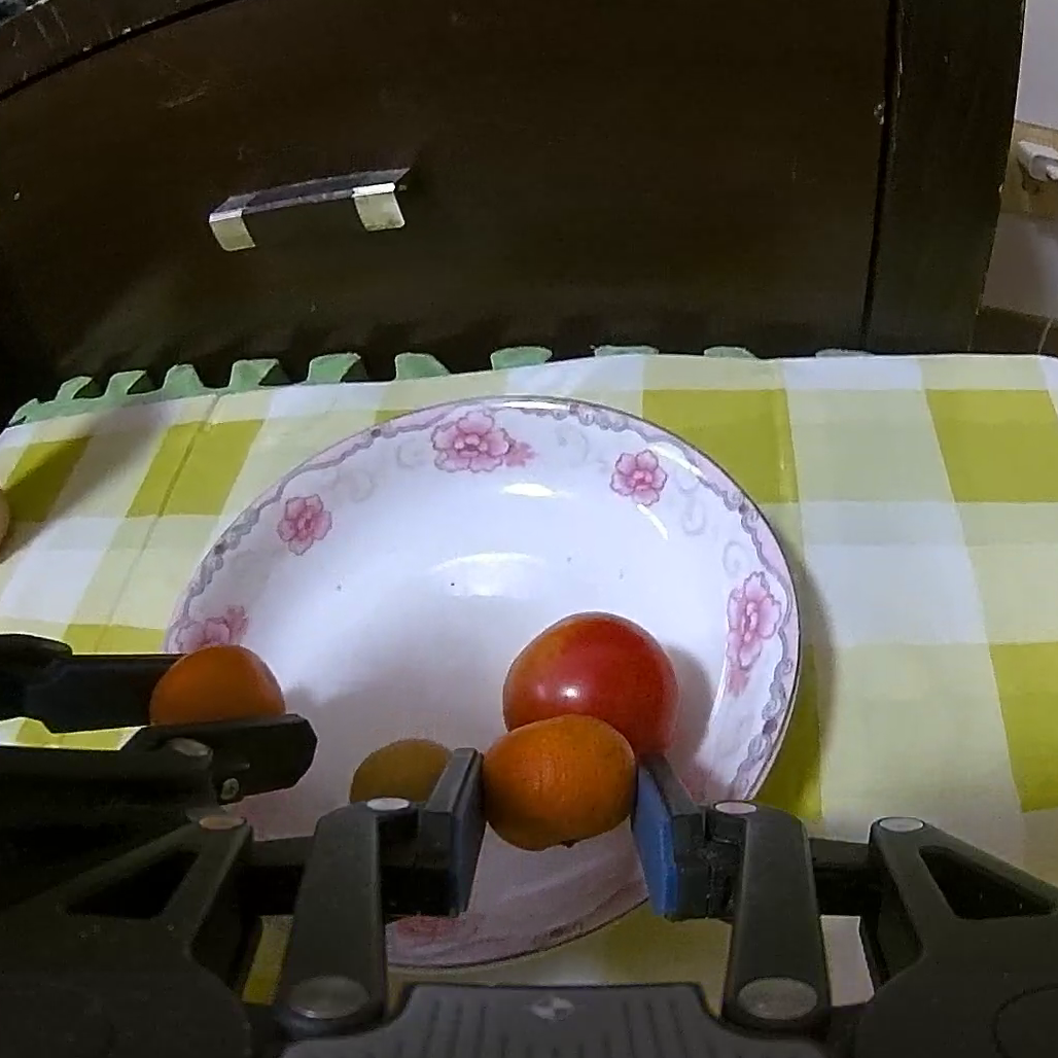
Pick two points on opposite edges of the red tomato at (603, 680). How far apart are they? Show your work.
Actual size ≈ 4.0 cm
Endpoints: (513, 662), (677, 695)
Size in pixels = √((677 - 513)² + (695 - 662)²) = 167 px
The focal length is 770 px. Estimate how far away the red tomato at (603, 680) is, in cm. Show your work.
Distance = focal length · actual size / size in pixels = 770 · 4.0 / 167 = 18.4 cm
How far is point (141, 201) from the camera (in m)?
0.292
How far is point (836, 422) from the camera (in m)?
0.269
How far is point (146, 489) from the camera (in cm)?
31.4
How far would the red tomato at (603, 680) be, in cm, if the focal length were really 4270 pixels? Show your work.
Distance = focal length · actual size / size in pixels = 4270 · 4.0 / 167 = 102.3 cm
